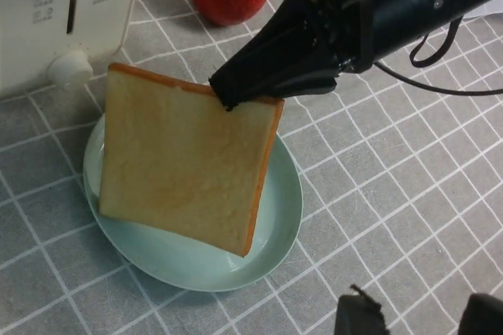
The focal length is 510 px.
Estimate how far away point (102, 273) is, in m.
0.359
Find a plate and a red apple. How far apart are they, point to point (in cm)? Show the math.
Plate: at (182, 261), depth ≈ 36.9 cm
Red apple: at (227, 15), depth ≈ 48.0 cm
Difference across the image ≈ 22.1 cm
Depth difference = 48.0 - 36.9 = 11.1 cm
Distance = √(difference across the image² + depth difference²) = √(22.1² + 11.1²) = 24.7 cm
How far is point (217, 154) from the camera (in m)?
0.324
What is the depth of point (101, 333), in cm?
34.9
